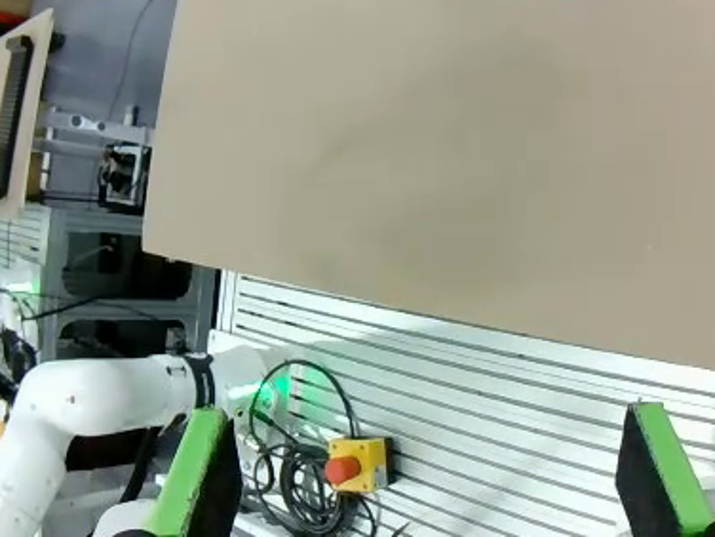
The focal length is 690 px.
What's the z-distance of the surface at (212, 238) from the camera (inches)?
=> 42.7 in
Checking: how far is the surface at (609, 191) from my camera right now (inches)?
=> 25.4 in
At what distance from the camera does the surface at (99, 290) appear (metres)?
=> 2.224 m
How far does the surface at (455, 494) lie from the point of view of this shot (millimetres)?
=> 920 mm
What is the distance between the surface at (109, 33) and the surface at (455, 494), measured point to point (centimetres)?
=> 345.9 cm
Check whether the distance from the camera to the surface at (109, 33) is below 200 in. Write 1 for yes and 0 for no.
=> 1
